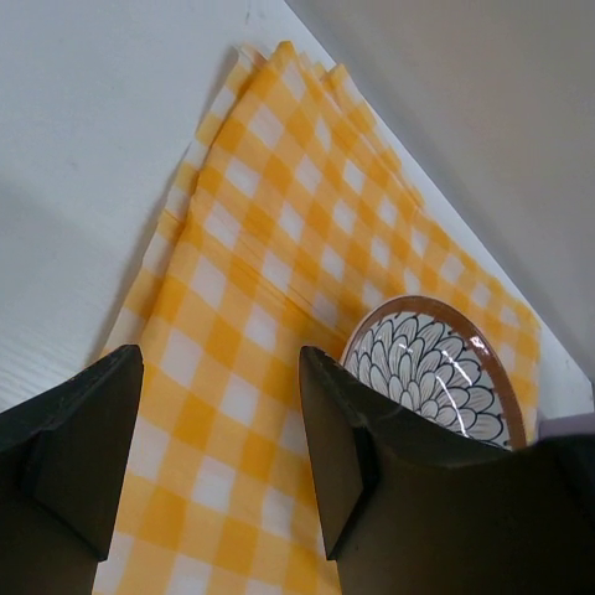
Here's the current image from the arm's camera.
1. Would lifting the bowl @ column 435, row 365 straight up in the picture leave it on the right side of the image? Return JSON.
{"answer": "yes"}
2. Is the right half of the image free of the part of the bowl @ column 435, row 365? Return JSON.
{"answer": "no"}
